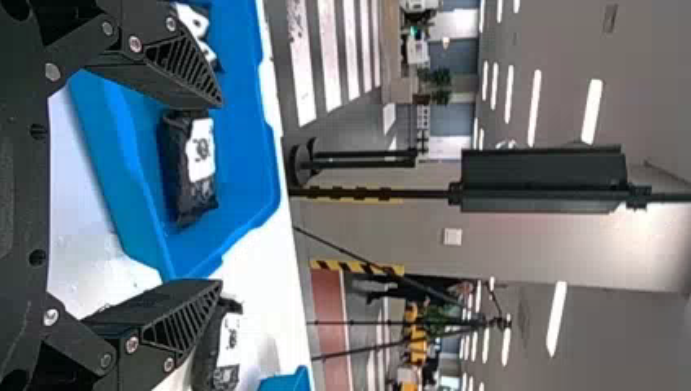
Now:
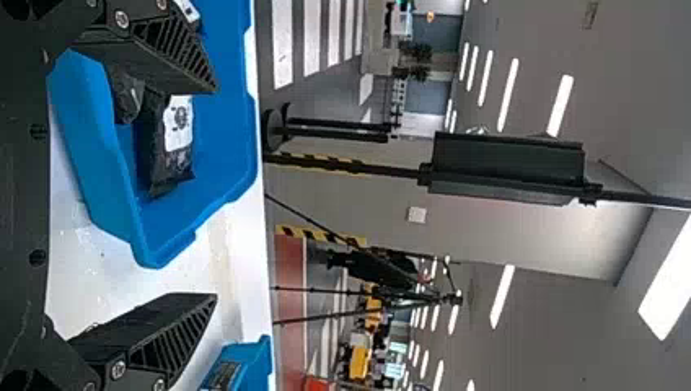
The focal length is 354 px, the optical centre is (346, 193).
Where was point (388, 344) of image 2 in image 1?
[439, 379]
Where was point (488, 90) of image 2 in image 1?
[513, 104]
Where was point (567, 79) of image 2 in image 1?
[596, 83]
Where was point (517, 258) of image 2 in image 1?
[567, 274]
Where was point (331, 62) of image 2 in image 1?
[352, 96]
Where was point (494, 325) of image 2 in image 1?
[552, 351]
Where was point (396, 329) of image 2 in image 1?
[446, 362]
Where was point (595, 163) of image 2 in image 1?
[641, 167]
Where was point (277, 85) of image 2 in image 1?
[302, 122]
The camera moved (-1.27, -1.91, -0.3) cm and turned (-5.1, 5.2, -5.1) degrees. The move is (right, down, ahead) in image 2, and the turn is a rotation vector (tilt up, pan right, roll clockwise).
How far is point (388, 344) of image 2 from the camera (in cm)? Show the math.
Match in image 1: (439, 379)
Lens distortion: small
Corrected for the turn = (439, 379) rotated by (5.1, -5.2, 5.1) degrees = (388, 343)
Disparity in y = 343 - 344 = -1 px, too small to triangulate
Depth ≈ 799.9 cm
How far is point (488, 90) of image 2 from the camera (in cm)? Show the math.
Match in image 1: (513, 104)
Lens distortion: small
Corrected for the turn = (513, 104) rotated by (5.1, -5.2, 5.1) degrees = (487, 88)
Disparity in y = 88 - 90 = -2 px, too small to triangulate
Depth ≈ 688.1 cm
